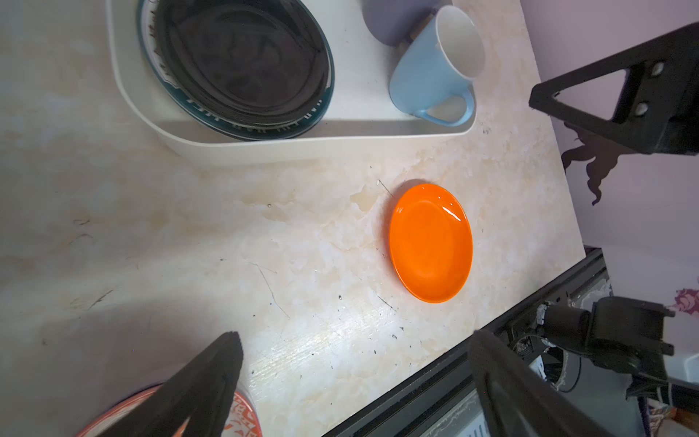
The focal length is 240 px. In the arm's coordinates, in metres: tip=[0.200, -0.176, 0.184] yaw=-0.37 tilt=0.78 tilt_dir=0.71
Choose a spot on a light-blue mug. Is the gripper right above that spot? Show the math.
Light-blue mug: pixel (442, 61)
Spot straight below the gripper: (274, 298)
Offset right in the image ≈ 0.145 m
Offset up in the image ≈ 0.232 m
Image right, in the arm's axes = (cos(yaw), sin(yaw)) = (cos(-0.37), sin(-0.37)) = (0.932, -0.362)
Image up, in the arm's axes = (-sin(yaw), cos(yaw)) = (0.362, 0.932)
Move = offset right · image right + offset up · image up = 0.145 · (0.932, -0.362) + 0.232 · (0.362, 0.932) = (0.219, 0.164) m
Goal = tip + move = (0.200, -0.176) + (0.219, 0.164) = (0.419, -0.012) m
Distance to move = √(0.219² + 0.164²) = 0.274 m
Lined up (within 0.02 m)? 0.274 ≥ 0.02, so no
